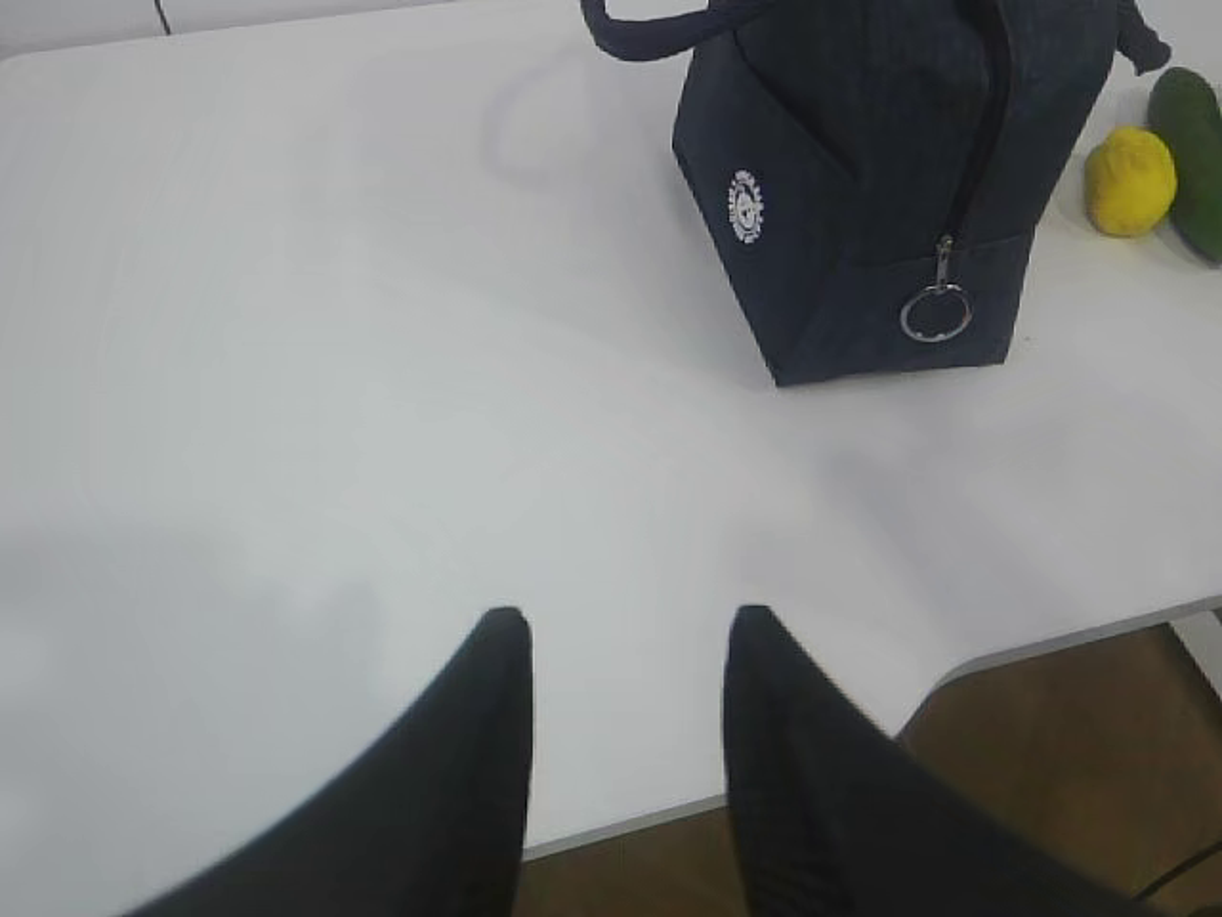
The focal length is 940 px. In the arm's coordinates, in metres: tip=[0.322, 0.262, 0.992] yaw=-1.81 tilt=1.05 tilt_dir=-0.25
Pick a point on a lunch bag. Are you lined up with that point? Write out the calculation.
Lunch bag: at (860, 172)
Where the gripper would land if lowered straight down: below the image
Error right in the image ≈ 0.089 m
Error up in the image ≈ 0.242 m
Image right, in the arm's axes = (cos(yaw), sin(yaw)) = (cos(-1.81), sin(-1.81)) = (-0.237, -0.972)
Image up, in the arm's axes = (-sin(yaw), cos(yaw)) = (0.972, -0.237)
Move = error right × image right + error up × image up = 0.089 × (-0.237, -0.972) + 0.242 × (0.972, -0.237) = (0.214, -0.144) m
Goal = tip + move = (0.322, 0.262) + (0.214, -0.144) = (0.536, 0.118) m
Distance to move = √(0.214² + (-0.144)²) = 0.258 m
Lined up (within 0.02 m)? 0.258 ≥ 0.02, so no
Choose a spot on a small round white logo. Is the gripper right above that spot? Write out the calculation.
Small round white logo: at (743, 209)
Where the gripper would land if lowered straight down: below the image
Error right in the image ≈ 0.057 m
Error up in the image ≈ 0.286 m
Image right, in the arm's axes = (cos(yaw), sin(yaw)) = (cos(-1.81), sin(-1.81)) = (-0.237, -0.972)
Image up, in the arm's axes = (-sin(yaw), cos(yaw)) = (0.972, -0.237)
Move = error right × image right + error up × image up = 0.057 × (-0.237, -0.972) + 0.286 × (0.972, -0.237) = (0.264, -0.123) m
Goal = tip + move = (0.322, 0.262) + (0.264, -0.123) = (0.586, 0.139) m
Distance to move = √(0.264² + (-0.123)²) = 0.291 m
Lined up (within 0.02 m)? 0.291 ≥ 0.02, so no
